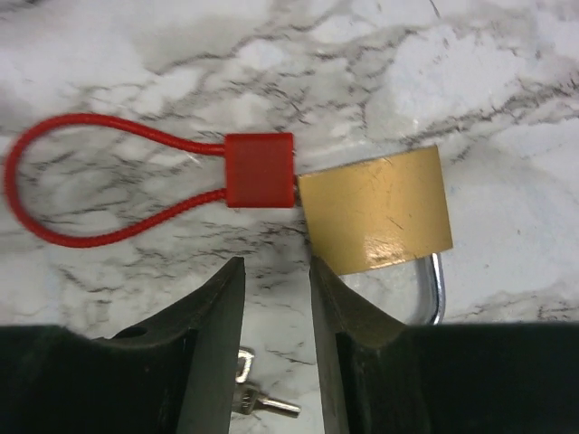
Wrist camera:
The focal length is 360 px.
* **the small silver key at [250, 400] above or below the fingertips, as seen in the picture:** below
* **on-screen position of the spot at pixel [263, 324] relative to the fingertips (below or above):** below
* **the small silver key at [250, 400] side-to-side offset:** left 0.7 inches
